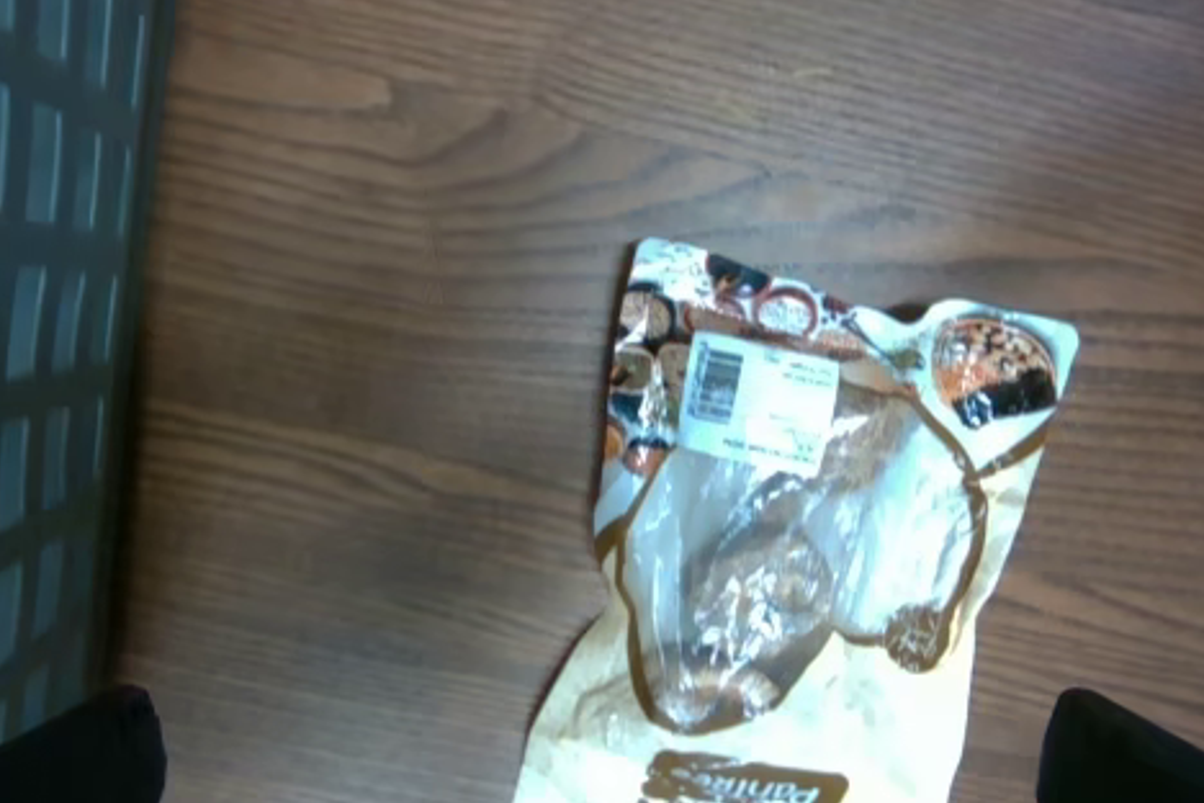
Can I get the width of the white barcode label seen at (760, 389)? Tell me briefly.
Best guess: 5.0 centimetres.
Please tell me the depth of the packet as seen from the camera. Tell me briefly.
28.3 centimetres or so.
Need depth of the white barcode label seen at (760, 389) from the camera. Tell me briefly.
28.2 centimetres or so.
